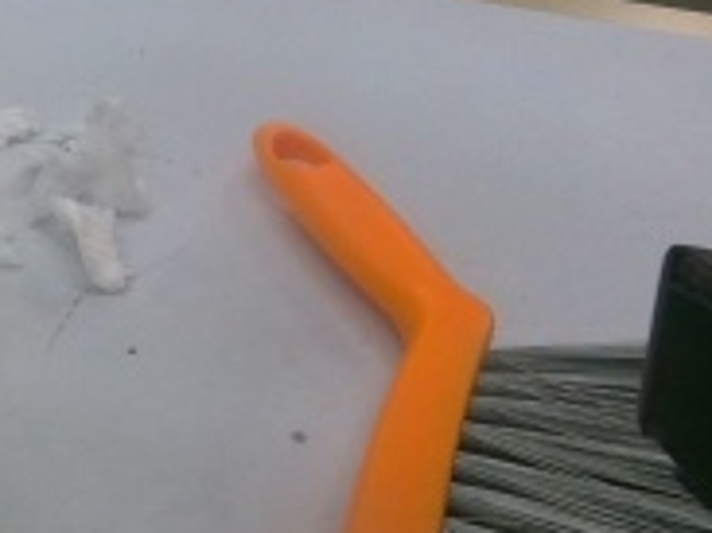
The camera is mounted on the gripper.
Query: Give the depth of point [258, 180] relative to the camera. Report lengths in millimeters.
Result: 270 millimeters
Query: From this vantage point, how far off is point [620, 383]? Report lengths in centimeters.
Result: 20.4 centimeters
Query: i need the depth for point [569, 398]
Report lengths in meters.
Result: 0.200 meters
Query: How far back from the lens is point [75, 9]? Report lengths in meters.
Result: 0.373 meters
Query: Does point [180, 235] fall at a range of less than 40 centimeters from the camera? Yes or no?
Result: yes
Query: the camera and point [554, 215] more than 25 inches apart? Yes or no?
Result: no
